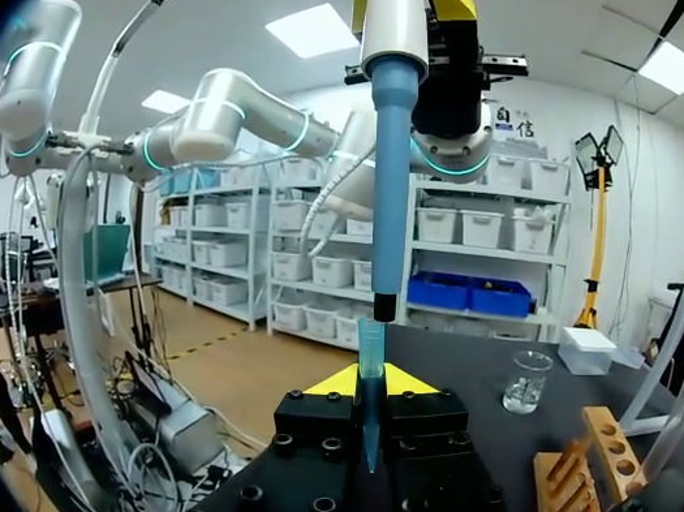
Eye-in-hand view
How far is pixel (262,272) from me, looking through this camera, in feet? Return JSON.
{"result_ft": 8.8}

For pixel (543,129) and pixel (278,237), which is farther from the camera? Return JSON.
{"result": "pixel (278,237)"}

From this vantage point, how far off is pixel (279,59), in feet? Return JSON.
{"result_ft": 7.2}

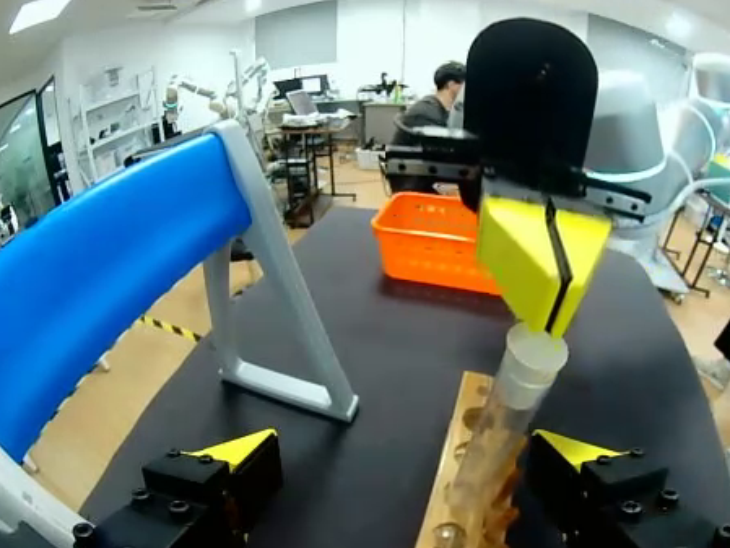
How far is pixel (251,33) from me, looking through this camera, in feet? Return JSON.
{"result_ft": 16.3}

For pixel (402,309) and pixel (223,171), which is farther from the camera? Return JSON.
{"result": "pixel (402,309)"}

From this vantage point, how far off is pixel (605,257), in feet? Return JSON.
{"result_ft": 1.9}

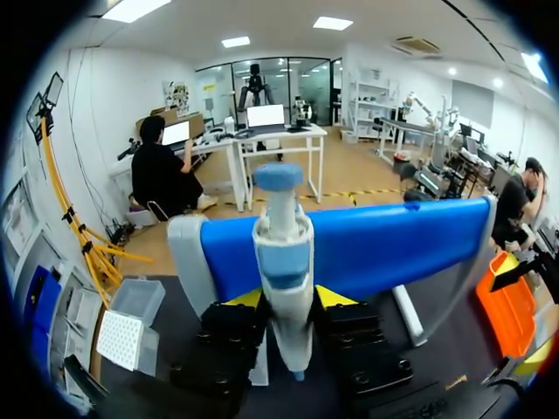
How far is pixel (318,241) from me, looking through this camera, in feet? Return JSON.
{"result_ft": 0.3}

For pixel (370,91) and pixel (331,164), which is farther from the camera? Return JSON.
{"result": "pixel (370,91)"}

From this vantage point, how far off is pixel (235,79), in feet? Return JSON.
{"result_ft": 13.3}

